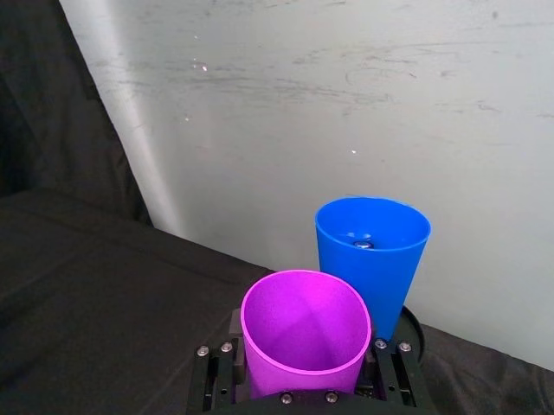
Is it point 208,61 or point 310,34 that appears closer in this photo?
point 310,34

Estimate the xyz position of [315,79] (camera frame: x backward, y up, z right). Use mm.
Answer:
(-582, 221, 67)

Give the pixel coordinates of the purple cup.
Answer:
[305,332]

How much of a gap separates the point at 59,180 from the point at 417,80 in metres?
0.774

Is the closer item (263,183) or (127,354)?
(127,354)

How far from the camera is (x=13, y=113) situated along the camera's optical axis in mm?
688

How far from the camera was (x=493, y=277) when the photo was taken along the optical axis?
23.51 inches

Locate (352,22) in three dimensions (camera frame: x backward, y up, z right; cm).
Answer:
(-50.7, 27.9, 11.5)

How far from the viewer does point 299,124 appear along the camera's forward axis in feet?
2.114

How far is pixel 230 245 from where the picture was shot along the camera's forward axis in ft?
3.198

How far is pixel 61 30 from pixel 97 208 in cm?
39.4

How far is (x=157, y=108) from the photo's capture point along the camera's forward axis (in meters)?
0.829

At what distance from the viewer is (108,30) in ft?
2.550

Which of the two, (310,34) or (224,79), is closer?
(310,34)

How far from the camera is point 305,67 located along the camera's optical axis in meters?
0.581

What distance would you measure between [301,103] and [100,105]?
485 mm

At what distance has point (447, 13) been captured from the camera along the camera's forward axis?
44.3 cm

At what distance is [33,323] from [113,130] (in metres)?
0.548
